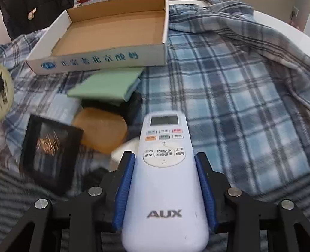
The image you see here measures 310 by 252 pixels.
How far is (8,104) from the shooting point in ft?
0.528

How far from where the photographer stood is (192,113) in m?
0.203

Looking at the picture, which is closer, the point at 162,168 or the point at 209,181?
the point at 209,181

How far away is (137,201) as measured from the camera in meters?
0.093

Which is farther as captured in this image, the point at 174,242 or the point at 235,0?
the point at 235,0

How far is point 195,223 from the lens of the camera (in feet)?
0.256

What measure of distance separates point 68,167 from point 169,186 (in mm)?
106

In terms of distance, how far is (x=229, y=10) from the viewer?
28.4 cm

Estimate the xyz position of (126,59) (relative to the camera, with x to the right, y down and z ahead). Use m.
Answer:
(-0.039, -0.090, 0.239)

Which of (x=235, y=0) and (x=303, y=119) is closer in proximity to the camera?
(x=303, y=119)

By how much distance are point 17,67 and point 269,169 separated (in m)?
0.469

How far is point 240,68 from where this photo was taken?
23.2 centimetres

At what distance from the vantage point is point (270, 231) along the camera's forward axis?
2.51 inches

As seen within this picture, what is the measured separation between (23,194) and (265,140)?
257 millimetres

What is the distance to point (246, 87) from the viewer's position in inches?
8.35

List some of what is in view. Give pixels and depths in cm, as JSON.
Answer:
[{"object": "remote", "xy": [165, 179], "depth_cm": 10.5}, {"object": "plaid blanket", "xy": [253, 95], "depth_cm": 20.5}]

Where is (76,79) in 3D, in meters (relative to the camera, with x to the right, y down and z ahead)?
(-0.122, -0.069, 0.259)

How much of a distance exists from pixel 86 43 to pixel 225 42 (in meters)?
0.248
